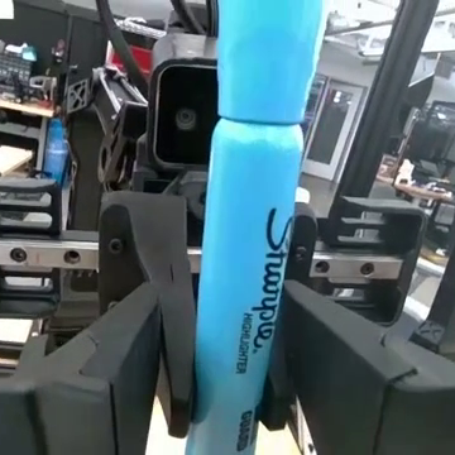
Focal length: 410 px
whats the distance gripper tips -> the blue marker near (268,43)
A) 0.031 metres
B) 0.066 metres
B
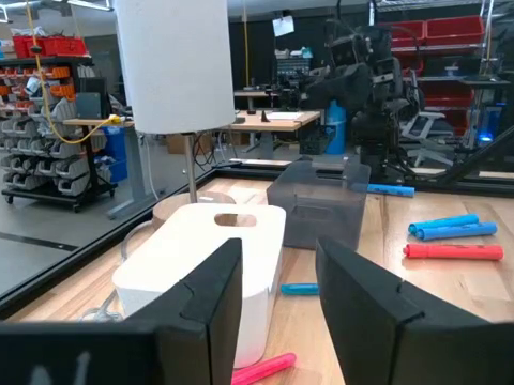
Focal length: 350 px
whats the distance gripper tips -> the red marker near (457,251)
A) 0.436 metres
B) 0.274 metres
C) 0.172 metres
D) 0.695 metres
A
